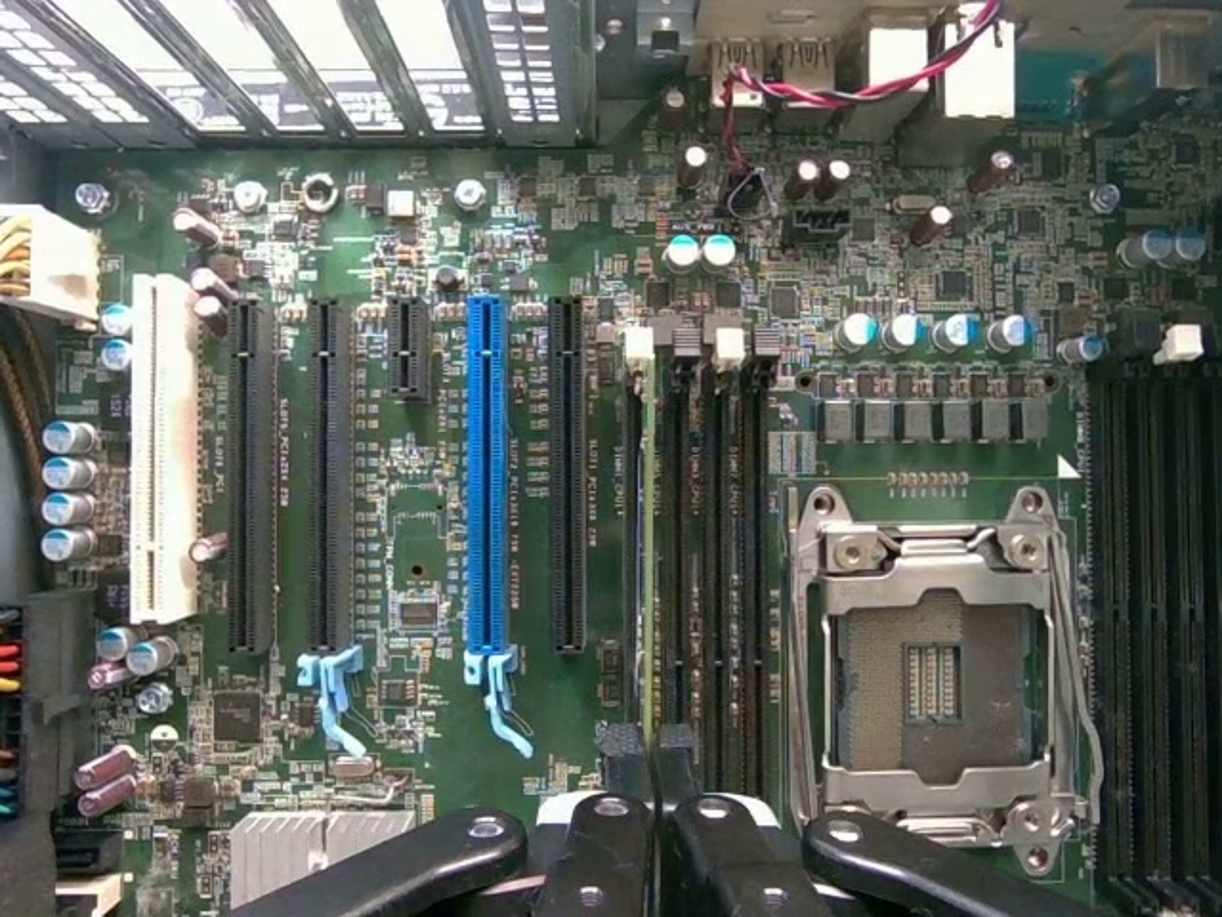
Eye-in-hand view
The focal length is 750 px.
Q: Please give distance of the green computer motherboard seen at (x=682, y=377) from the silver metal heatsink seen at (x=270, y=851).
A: They're about 15.7 cm apart.
